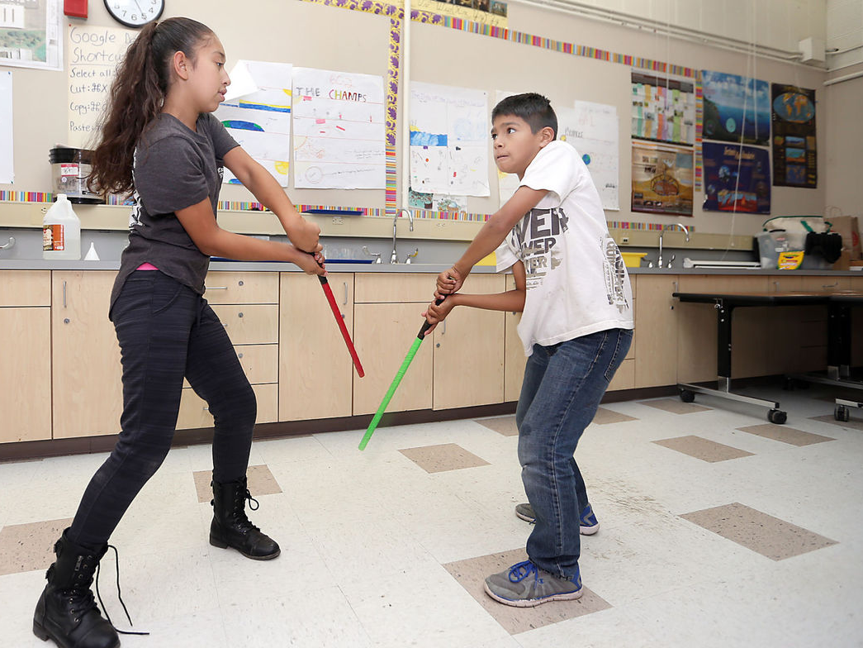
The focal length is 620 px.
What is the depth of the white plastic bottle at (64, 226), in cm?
253.1
